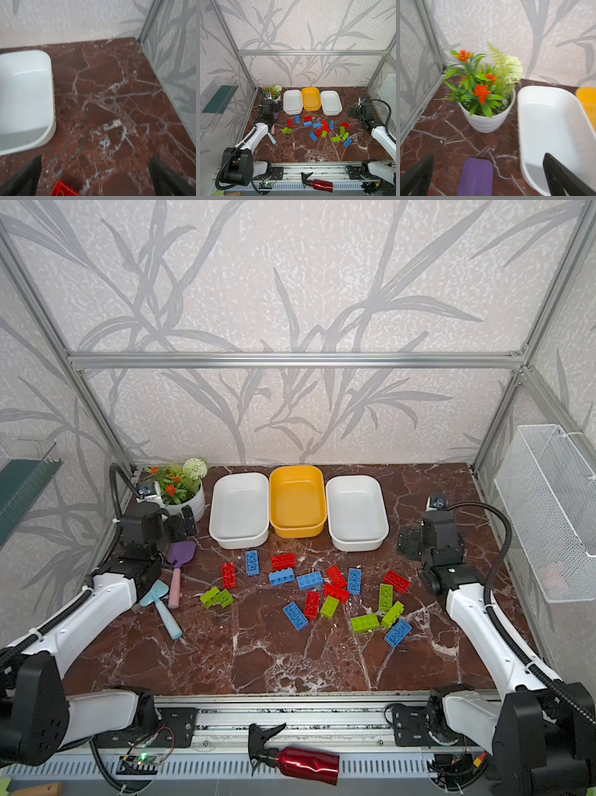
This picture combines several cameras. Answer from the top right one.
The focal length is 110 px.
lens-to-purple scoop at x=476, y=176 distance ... 9.2 inches
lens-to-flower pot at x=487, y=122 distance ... 8.9 inches
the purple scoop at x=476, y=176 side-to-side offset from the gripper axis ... left 0.9 inches
